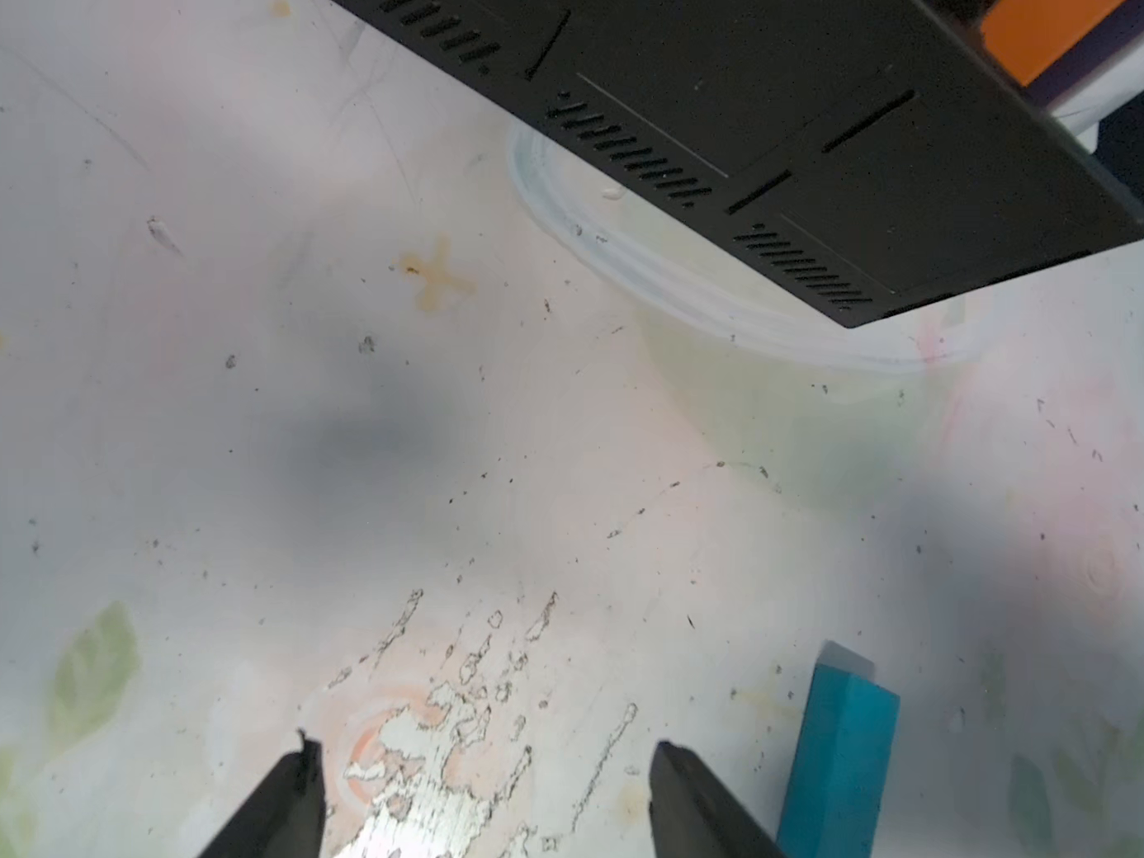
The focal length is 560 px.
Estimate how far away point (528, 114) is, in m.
0.181
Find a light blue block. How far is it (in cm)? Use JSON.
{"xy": [848, 727], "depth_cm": 19.7}
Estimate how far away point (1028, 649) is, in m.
0.260
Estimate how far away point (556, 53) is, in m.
0.157
